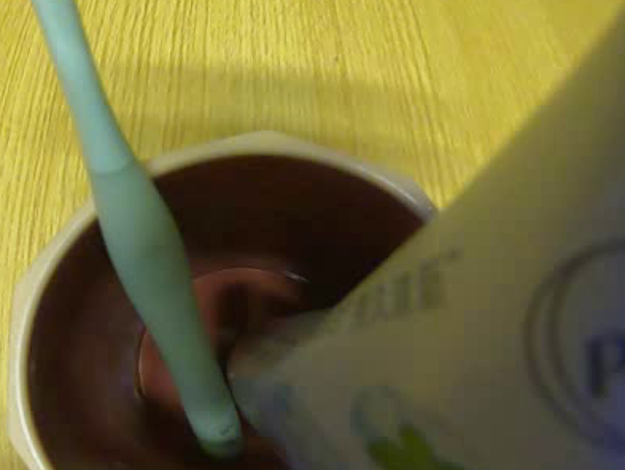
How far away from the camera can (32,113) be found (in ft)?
0.608

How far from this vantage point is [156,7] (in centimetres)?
20.2

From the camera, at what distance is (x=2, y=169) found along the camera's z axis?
0.179 metres

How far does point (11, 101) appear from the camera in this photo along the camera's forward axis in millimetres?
184

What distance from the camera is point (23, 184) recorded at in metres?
0.181
